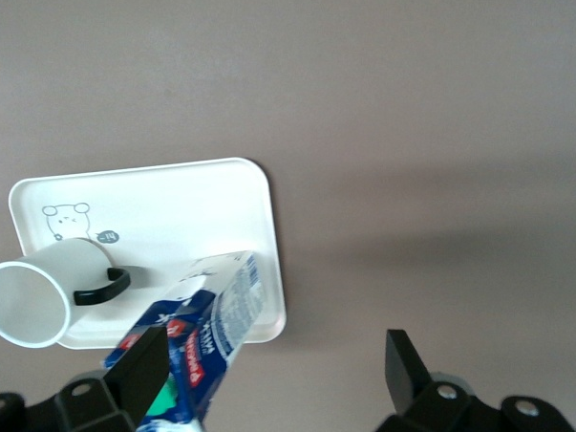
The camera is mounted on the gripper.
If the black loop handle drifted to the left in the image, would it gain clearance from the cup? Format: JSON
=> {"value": "no"}
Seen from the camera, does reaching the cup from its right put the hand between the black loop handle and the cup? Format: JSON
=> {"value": "yes"}
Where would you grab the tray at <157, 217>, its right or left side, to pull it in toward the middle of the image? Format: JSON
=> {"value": "right"}
